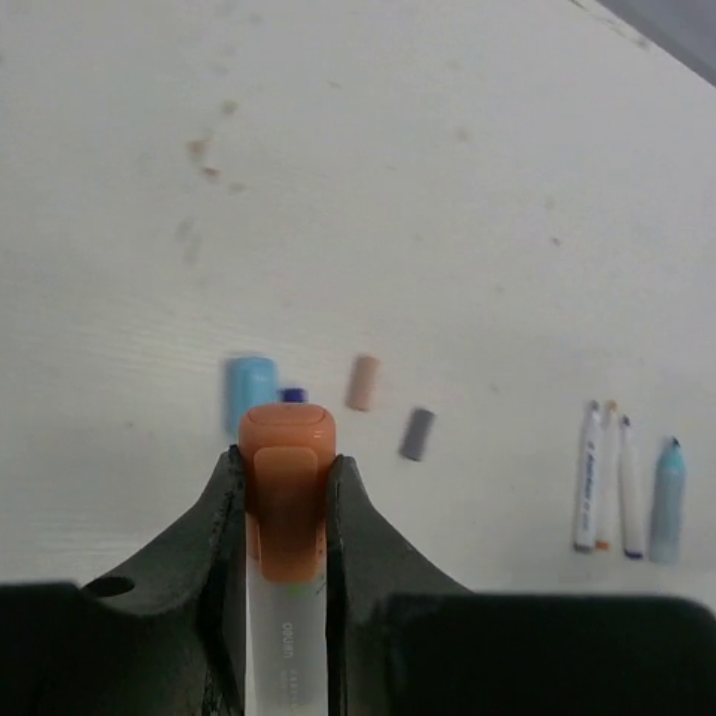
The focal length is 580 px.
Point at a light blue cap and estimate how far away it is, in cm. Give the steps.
Location: (252, 376)
Edge pixels: (227, 396), (276, 396)
Span in pixels = 276 - 227 = 49 px
True span ≈ 2.5 cm
Distance from the camera = focal length · true span / span in pixels = 580 · 2.5 / 49 = 29.6 cm
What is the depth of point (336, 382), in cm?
32.9
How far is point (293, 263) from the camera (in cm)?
31.7
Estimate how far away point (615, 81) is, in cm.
46.4
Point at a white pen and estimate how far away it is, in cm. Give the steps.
Location: (586, 500)
Edge pixels: (583, 551), (595, 402)
Span in pixels = √((595 - 583)² + (551 - 402)²) = 149 px
True span ≈ 11.0 cm
Distance from the camera = focal length · true span / span in pixels = 580 · 11.0 / 149 = 42.8 cm
